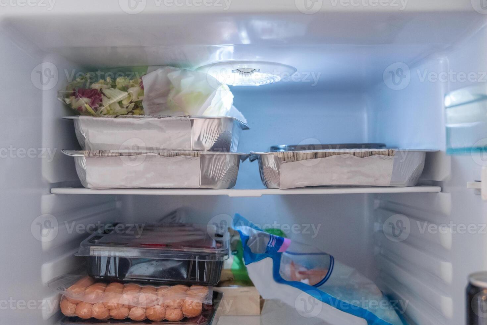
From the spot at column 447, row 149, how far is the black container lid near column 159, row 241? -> ~13.9 inches
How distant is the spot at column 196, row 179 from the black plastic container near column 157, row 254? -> About 4.1 inches.
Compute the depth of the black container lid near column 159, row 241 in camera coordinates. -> Depth: 23.1 inches.
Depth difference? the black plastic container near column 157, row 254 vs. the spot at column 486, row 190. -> The black plastic container near column 157, row 254 is 5.2 inches farther back.
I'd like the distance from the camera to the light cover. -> It's about 24.1 inches away.
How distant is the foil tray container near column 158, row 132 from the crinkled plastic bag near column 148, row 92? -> Estimated: 2.5 inches.
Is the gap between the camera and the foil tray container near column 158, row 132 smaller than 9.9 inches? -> No
